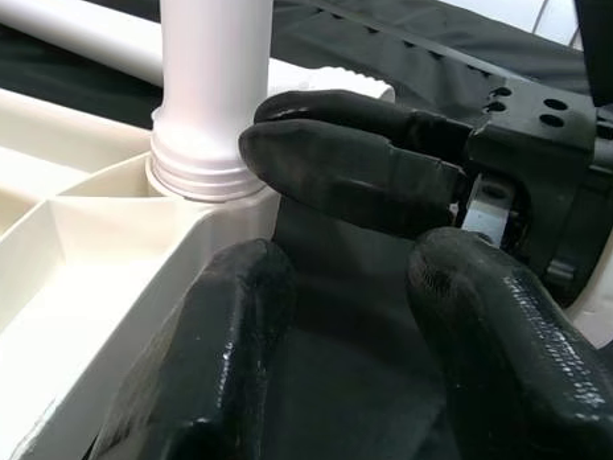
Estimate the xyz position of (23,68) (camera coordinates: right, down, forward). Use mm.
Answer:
(-155, -88, 292)

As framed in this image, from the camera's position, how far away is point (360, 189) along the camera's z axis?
14.1 centimetres

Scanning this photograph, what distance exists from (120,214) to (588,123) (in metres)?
0.141

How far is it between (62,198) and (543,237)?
0.144 m

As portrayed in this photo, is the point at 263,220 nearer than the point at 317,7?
Yes

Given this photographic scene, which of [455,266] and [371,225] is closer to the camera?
[455,266]

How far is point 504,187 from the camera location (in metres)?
0.129

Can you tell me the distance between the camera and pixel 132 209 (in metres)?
0.178

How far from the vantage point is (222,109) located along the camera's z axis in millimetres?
177

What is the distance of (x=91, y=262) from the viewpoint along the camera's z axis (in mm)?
184

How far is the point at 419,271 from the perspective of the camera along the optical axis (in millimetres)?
101

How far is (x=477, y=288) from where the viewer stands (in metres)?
0.074

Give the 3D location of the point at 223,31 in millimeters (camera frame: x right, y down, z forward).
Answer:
(-25, -61, 164)

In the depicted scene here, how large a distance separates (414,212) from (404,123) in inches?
1.69

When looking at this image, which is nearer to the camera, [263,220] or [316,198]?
[316,198]

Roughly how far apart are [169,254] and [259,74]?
0.066 metres

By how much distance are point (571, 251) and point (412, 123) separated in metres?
0.064

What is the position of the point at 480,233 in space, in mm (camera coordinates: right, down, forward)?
(40, 1, 124)

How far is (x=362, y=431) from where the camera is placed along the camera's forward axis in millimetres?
167

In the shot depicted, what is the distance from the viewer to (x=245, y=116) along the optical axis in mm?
182

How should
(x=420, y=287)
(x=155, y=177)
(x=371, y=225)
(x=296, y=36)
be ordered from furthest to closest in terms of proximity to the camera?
1. (x=296, y=36)
2. (x=155, y=177)
3. (x=371, y=225)
4. (x=420, y=287)

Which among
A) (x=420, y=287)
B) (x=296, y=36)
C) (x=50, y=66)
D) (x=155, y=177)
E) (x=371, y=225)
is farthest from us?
(x=296, y=36)
